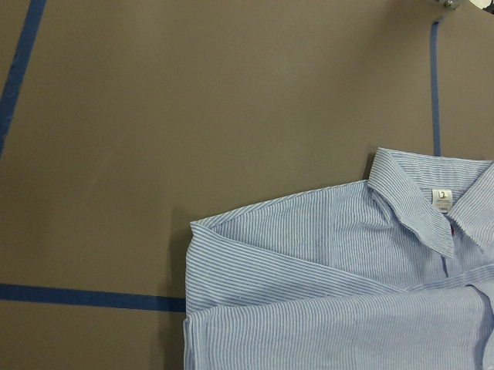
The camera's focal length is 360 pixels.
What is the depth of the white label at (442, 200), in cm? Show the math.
Real size ~ 2.5 cm
Opposite edges: (442, 190), (442, 213)
Size in the image = 213 - 190 = 23 px
Depth = focal length * real size / size in the image = 360 * 2.5 / 23 = 39.1 cm
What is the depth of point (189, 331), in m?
0.249
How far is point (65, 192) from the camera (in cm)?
25.1
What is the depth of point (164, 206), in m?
0.273
